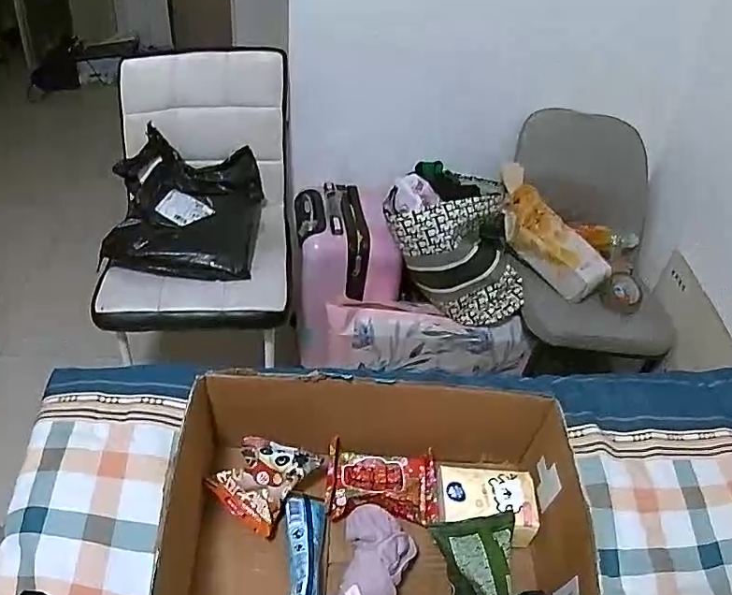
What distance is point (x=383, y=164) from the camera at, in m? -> ~1.47 m
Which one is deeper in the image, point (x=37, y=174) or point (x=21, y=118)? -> point (x=21, y=118)
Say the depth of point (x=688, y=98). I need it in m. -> ~1.25 m
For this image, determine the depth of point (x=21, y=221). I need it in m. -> ~2.11 m
